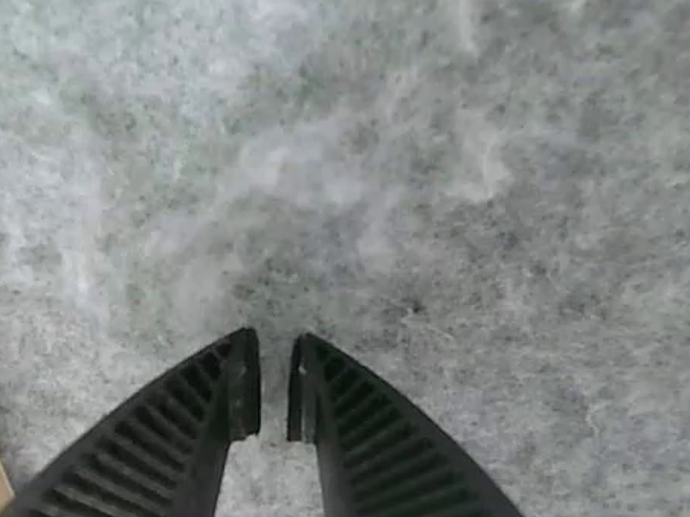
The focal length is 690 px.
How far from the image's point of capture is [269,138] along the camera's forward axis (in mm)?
117

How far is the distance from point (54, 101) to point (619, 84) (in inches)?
3.70

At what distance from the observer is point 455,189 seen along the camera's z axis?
0.396ft

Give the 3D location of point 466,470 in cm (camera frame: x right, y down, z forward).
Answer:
(1.6, 2.8, 9.3)

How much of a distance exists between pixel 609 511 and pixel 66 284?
112 mm

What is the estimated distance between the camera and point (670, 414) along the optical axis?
0.14m

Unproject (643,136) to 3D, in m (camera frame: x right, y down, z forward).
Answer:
(0.049, -0.020, 0.119)

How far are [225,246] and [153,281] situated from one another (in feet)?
0.05

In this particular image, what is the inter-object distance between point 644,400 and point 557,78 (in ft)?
0.20

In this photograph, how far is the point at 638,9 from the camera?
0.11 meters

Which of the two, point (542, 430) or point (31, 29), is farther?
point (542, 430)

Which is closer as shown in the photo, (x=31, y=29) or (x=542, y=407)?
(x=31, y=29)

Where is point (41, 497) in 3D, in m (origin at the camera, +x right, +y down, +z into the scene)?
(-0.036, 0.029, 0.081)

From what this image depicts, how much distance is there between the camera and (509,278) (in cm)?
12.6

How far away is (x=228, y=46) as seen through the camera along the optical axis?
0.11m

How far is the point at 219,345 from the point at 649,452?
3.29 inches

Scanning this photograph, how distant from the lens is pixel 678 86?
11.7cm

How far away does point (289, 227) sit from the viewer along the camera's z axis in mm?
122

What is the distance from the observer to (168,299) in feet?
0.41

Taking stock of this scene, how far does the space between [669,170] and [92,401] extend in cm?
11.1
